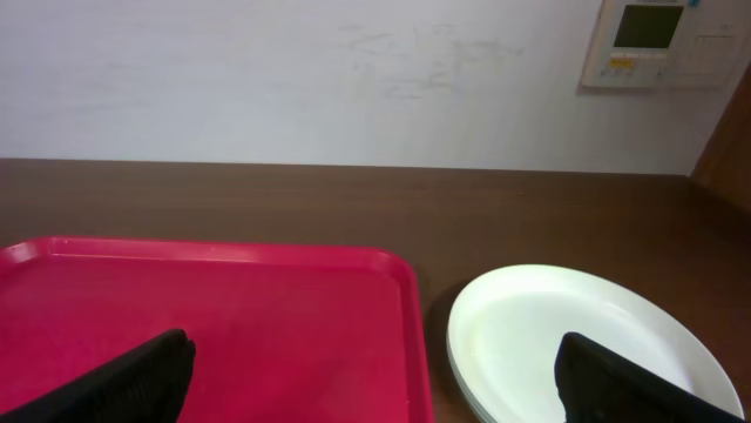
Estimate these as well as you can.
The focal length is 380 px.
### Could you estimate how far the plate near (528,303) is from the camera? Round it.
The camera is 34 centimeters from the plate near (528,303).

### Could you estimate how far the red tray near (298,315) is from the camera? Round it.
The camera is 33 centimeters from the red tray near (298,315).

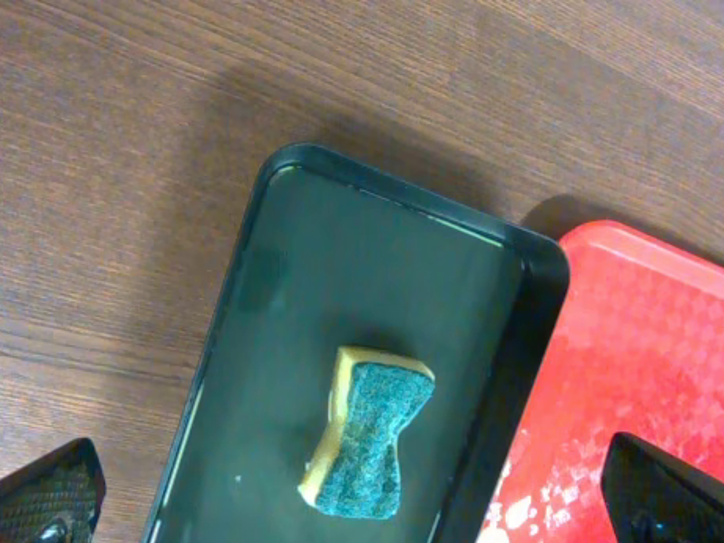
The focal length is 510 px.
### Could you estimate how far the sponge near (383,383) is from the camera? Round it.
The camera is 28 centimeters from the sponge near (383,383).

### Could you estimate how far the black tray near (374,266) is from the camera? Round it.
The camera is 30 centimeters from the black tray near (374,266).

